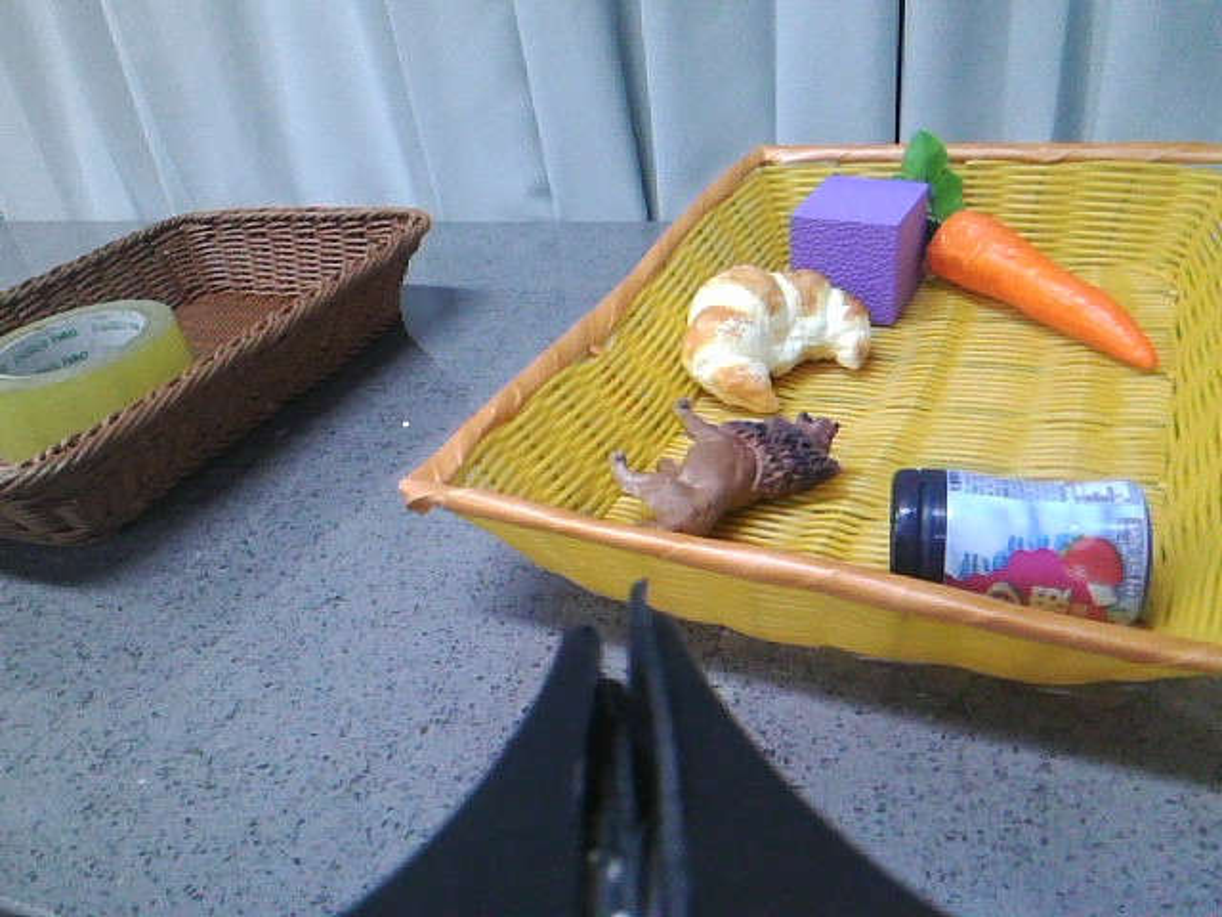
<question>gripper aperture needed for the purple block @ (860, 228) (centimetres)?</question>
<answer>7.5 cm</answer>
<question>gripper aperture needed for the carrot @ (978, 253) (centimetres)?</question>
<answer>2.9 cm</answer>
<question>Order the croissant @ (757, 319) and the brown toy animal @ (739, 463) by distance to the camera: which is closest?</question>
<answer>the brown toy animal</answer>
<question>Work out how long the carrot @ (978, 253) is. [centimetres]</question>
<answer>11.7 cm</answer>
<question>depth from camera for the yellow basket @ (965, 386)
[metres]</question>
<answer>0.468 m</answer>
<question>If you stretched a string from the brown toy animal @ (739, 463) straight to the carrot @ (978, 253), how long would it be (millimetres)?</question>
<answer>222 mm</answer>
